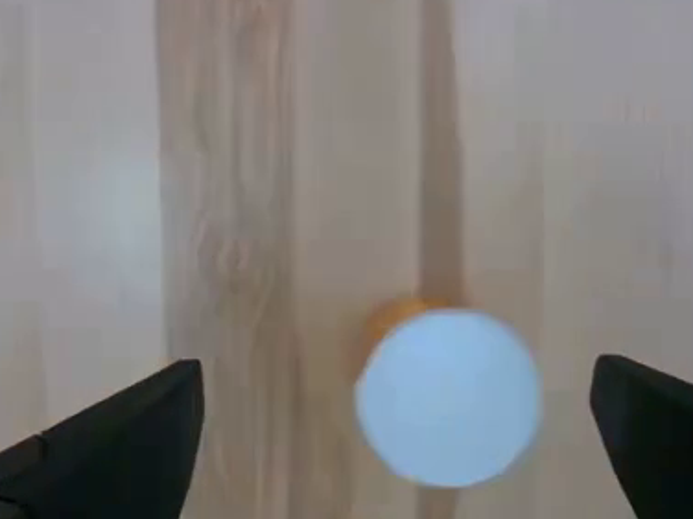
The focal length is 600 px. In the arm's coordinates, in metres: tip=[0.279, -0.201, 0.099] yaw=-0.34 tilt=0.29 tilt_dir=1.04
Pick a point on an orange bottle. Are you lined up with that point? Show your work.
Orange bottle: at (450, 396)
Where the gripper would land: (376, 350)
Offset right in the image ≈ 0.018 m
Offset up in the image ≈ -0.011 m
Image right, in the arm's axes = (cos(yaw), sin(yaw)) = (cos(-0.34), sin(-0.34)) = (0.943, -0.333)
Image up, in the arm's axes = (-sin(yaw), cos(yaw)) = (0.333, 0.943)
Move = offset right × image right + offset up × image up = 0.018 × (0.943, -0.333) + (-0.011) × (0.333, 0.943) = (0.013, -0.016) m
New position = tip + move = (0.279, -0.201) + (0.013, -0.016) = (0.292, -0.217) m
Distance to move = √(0.013² + (-0.016)²) = 0.021 m
Lined up (within 0.02 m)? 0.021 ≥ 0.02, so no
